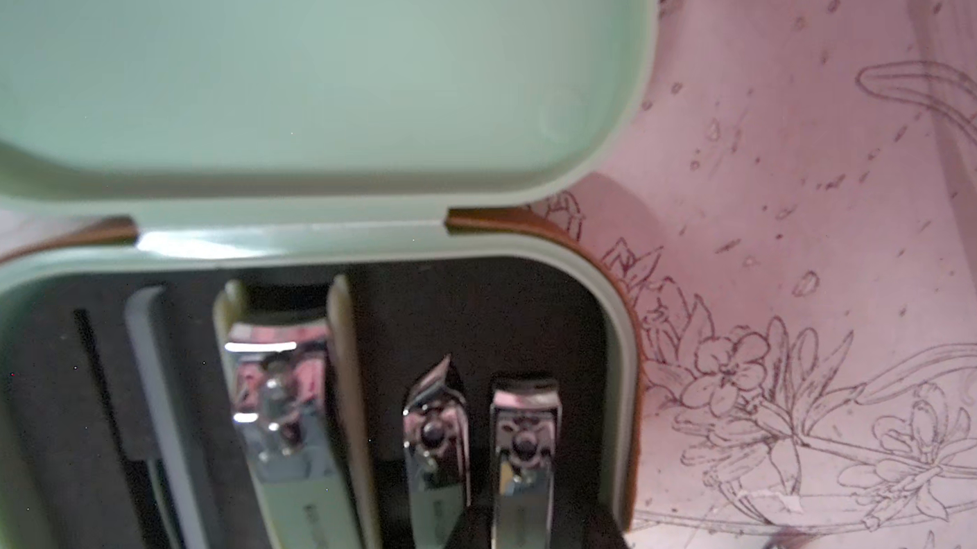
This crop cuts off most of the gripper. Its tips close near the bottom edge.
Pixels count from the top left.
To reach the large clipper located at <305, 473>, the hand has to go left.
